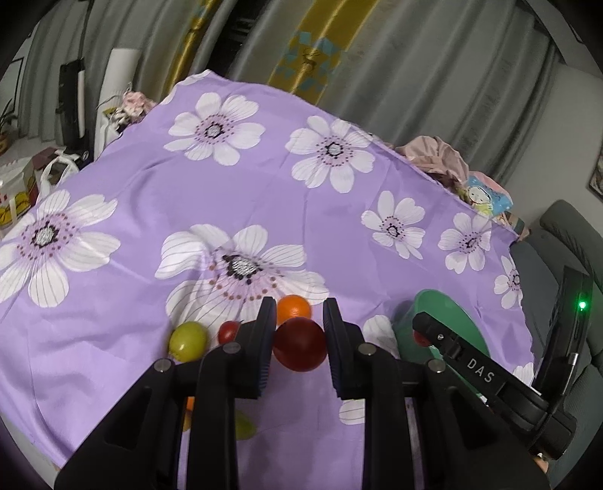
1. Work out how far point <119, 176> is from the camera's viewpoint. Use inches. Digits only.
12.4
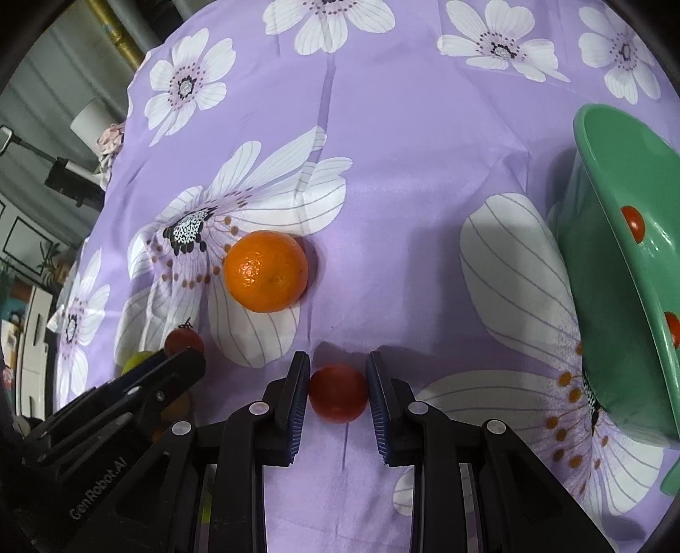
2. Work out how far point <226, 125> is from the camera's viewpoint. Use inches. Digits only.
11.0
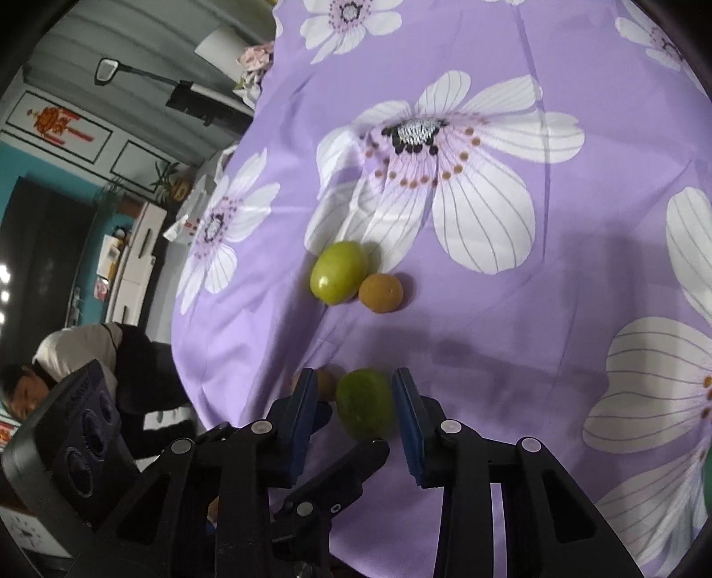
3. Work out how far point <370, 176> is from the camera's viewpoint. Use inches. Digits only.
7.7
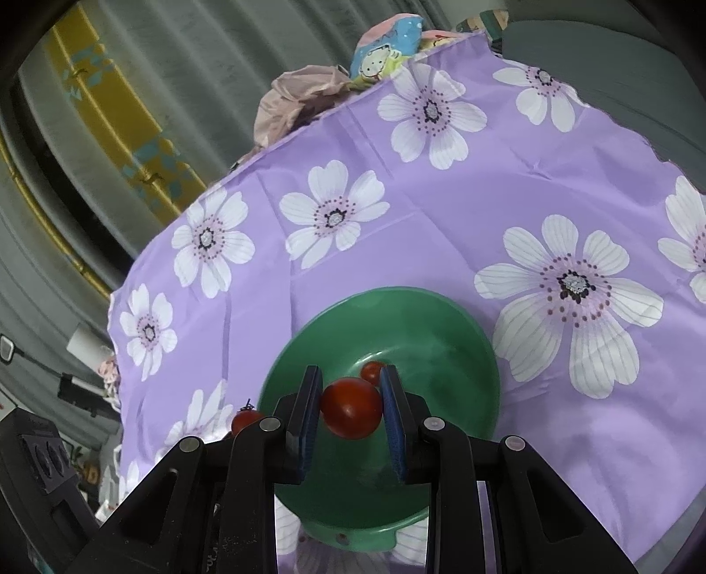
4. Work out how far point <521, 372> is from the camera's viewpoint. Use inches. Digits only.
8.1
